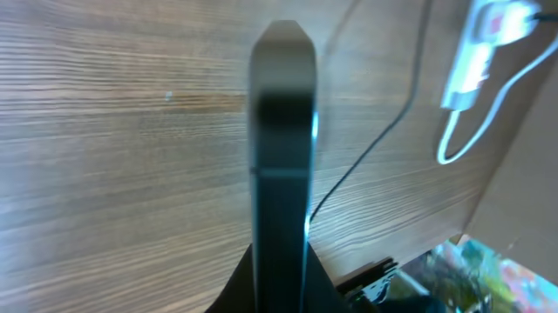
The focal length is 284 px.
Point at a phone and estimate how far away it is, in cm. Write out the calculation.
Location: (284, 156)
Opposite edges: (250, 166), (311, 166)
Apparent size = 311 - 250 = 61 px
Physical size ~ 1.1 cm
Depth = focal length * physical size / apparent size = 284 * 1.1 / 61 = 5.1 cm
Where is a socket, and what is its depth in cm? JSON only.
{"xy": [488, 31], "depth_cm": 35.8}
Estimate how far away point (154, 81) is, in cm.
20.6
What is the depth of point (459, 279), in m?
2.114
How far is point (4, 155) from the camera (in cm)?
17.6
